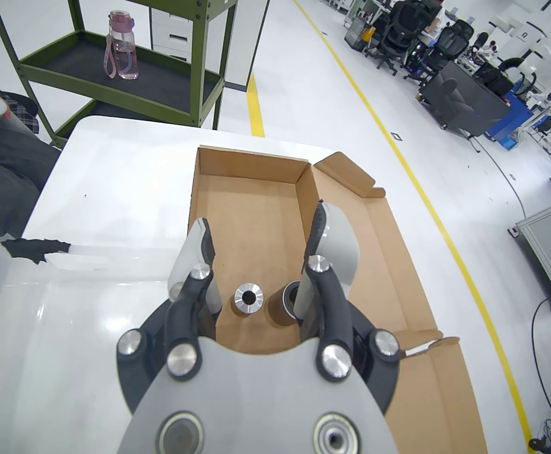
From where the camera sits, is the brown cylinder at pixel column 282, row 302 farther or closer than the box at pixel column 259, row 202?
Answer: closer
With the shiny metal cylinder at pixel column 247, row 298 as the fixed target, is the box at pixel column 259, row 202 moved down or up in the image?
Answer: down
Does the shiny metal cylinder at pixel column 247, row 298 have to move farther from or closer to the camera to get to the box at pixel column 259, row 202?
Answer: farther
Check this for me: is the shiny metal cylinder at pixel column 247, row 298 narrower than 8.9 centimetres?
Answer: yes
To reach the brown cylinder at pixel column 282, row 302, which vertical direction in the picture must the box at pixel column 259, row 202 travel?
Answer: down
